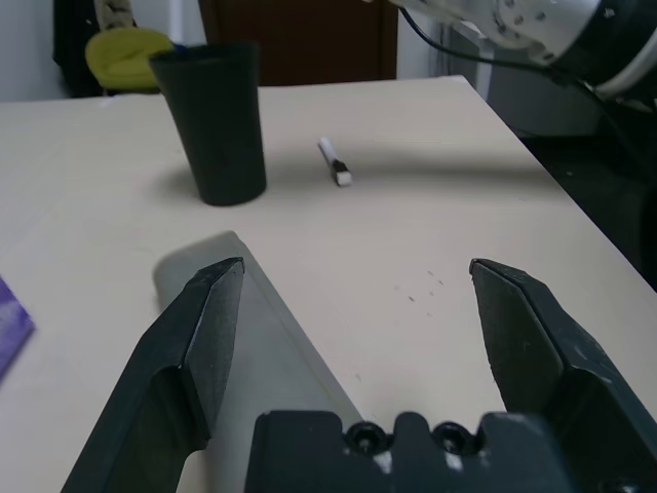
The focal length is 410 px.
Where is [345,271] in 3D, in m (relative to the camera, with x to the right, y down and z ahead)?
(0.011, 0.015, 0.263)

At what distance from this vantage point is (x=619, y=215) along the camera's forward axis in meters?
1.582

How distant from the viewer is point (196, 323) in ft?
0.291

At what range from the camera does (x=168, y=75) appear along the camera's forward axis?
28.1 cm

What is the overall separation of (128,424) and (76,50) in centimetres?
223.1

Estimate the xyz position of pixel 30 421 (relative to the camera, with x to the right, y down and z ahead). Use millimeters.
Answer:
(-141, 82, 189)

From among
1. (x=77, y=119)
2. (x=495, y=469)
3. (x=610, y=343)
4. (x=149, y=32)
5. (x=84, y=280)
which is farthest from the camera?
(x=149, y=32)

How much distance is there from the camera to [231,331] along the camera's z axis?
0.113 metres

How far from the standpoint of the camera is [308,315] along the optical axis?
0.764ft

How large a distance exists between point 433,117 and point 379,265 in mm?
299

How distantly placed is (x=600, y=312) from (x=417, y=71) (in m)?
1.976

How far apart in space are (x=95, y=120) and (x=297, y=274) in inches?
19.66

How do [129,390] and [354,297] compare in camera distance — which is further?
[354,297]

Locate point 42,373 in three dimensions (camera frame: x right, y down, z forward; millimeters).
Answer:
(-152, 66, 213)

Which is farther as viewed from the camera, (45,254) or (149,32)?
(149,32)

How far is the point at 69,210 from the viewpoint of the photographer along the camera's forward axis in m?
0.365

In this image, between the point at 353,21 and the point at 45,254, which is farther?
the point at 353,21

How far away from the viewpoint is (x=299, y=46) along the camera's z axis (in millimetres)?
1840

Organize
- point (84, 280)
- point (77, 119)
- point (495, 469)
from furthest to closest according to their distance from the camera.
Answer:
point (77, 119)
point (84, 280)
point (495, 469)

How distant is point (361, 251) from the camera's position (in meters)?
0.280

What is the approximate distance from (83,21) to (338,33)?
1.105 meters

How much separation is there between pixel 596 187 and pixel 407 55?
104.9 cm

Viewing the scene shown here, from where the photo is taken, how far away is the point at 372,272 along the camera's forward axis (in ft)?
0.854
